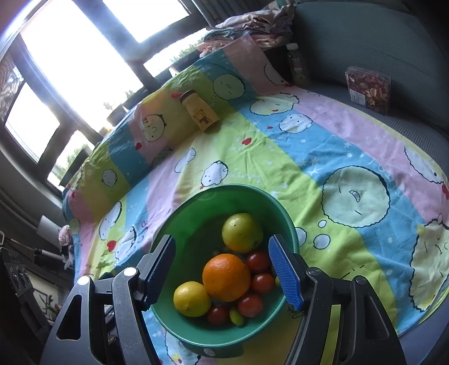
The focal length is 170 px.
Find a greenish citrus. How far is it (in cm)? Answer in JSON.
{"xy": [242, 232], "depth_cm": 21.0}
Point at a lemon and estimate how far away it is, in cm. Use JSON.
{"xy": [191, 298], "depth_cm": 18.2}
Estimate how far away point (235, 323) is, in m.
0.172
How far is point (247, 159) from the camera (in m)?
0.354
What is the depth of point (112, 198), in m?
0.599
